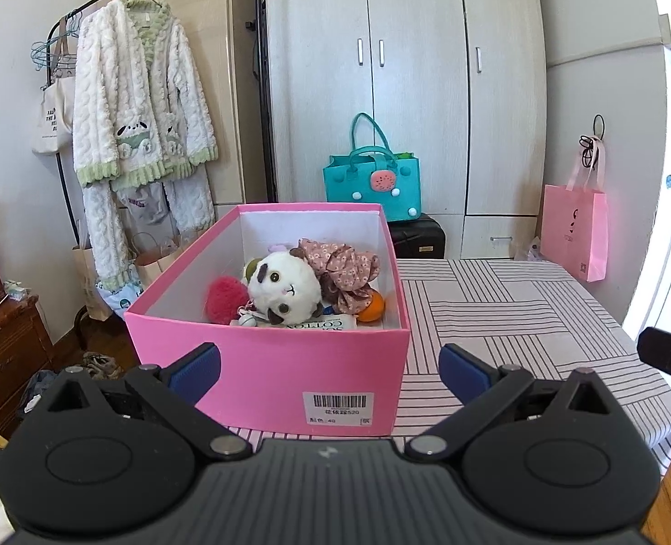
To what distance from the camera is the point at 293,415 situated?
0.242 meters

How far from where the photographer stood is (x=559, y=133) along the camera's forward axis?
1.015m

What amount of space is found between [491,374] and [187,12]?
5.000 feet

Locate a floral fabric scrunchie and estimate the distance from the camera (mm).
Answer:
(344, 271), 358 mm

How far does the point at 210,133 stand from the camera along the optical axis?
1.099 m

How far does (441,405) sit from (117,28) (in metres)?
1.187

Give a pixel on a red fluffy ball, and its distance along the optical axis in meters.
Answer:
(223, 297), 0.368 meters

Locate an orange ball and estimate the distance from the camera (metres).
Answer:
[372,309], 0.371 metres

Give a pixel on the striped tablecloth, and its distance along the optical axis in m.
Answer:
(507, 314), 0.402 m

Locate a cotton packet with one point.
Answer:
[320, 324]

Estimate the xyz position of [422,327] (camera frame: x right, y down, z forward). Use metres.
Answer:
(0.102, 0.064, 0.388)

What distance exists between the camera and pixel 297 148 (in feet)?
3.753

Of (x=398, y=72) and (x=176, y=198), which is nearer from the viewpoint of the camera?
(x=398, y=72)

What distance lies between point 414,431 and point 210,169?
1292mm

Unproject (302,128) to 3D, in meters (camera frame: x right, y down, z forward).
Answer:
(-0.114, -0.502, 1.112)

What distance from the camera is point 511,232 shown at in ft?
4.167

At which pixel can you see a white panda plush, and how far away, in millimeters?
(285,288), 321 millimeters

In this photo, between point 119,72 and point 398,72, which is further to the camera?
point 398,72

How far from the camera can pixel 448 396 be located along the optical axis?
28.9 cm

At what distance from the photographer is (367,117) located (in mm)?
1083

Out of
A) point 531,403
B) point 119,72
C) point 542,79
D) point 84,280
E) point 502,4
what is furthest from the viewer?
point 84,280

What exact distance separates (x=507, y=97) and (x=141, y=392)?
1364 millimetres

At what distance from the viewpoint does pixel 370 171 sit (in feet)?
3.270
